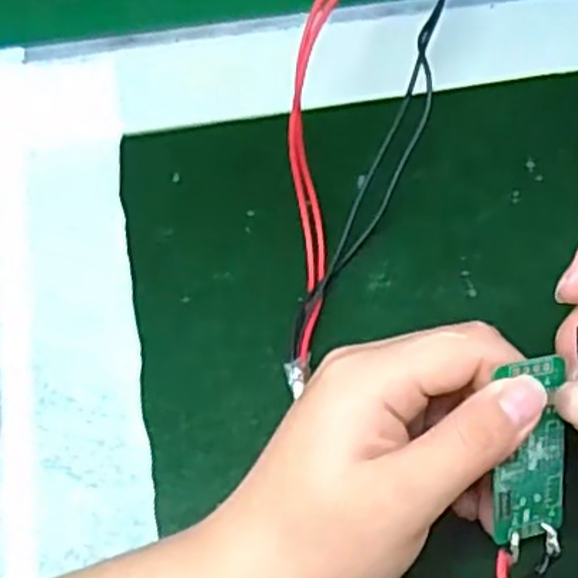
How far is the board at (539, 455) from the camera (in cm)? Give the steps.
Endpoints: (530, 358), (526, 540)
True size ≈ 5.3 cm
Apparent size = √((530 − 526)² + (540 − 358)²) = 182 px
Focal length ≈ 840 px
Depth = focal length × true size / apparent size = 840 × 5.3 / 182 = 24.5 cm
